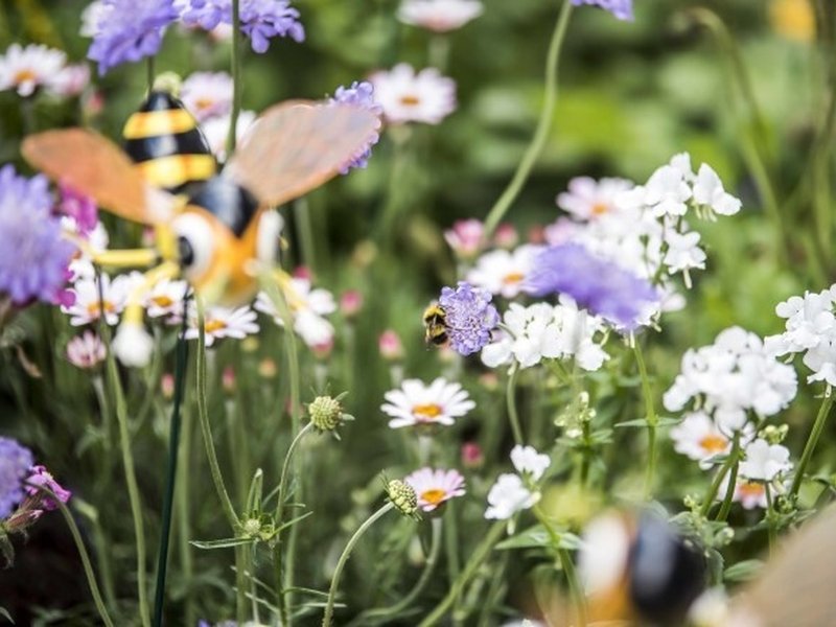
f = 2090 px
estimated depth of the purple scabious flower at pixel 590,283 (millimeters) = 625
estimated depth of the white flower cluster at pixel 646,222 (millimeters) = 749
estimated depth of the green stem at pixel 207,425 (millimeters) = 668
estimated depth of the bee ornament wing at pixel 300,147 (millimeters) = 615
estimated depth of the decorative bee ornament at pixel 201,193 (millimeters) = 605
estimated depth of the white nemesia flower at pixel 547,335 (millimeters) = 705
